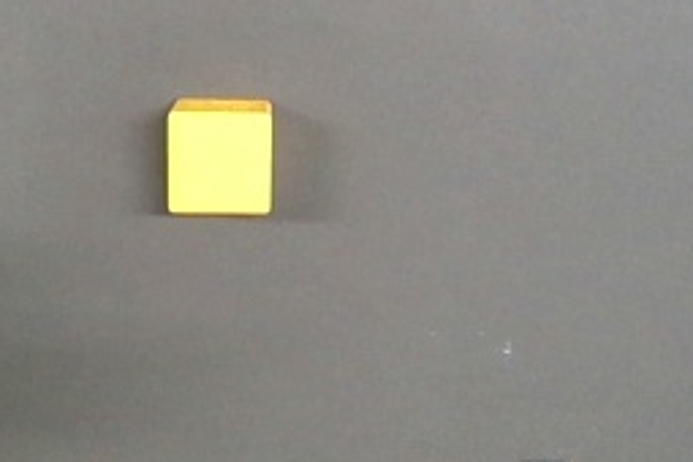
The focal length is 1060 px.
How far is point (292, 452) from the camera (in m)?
0.580
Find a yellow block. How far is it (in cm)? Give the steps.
Pixel: (216, 137)
Opposite edges: (220, 101), (220, 213)
Size in the image = 213 - 101 = 112 px
Real size: about 5.4 cm
Distance = focal length * real size / size in the image = 1060 * 5.4 / 112 = 51.1 cm
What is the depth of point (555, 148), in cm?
55.9
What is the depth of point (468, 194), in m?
0.562
